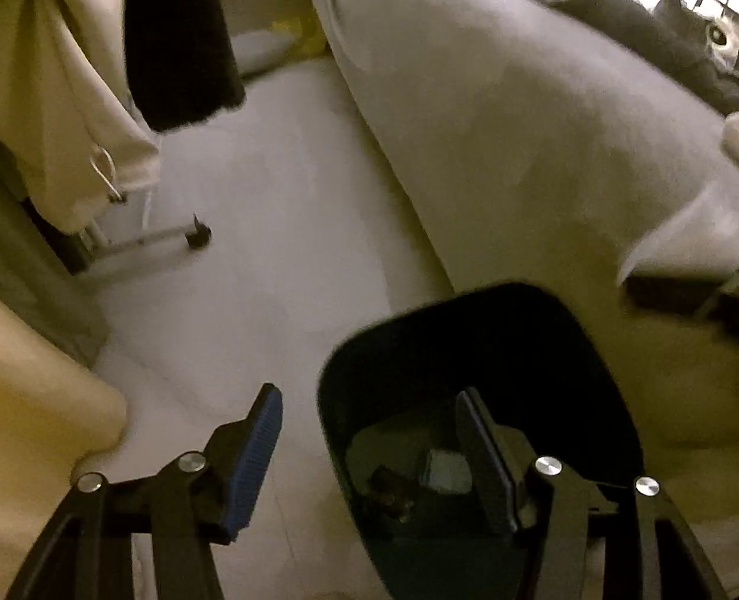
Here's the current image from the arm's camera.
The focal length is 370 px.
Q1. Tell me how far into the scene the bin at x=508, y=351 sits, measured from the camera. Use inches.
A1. roughly 13.3 in

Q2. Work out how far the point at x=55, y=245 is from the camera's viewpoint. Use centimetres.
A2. roughly 43.7 cm

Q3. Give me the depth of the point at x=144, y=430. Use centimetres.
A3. roughly 44.8 cm

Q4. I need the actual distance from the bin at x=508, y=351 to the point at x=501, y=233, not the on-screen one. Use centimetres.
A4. roughly 12.4 cm

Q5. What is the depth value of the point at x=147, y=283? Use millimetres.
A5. roughly 579 mm

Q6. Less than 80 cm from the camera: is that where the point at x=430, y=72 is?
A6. yes

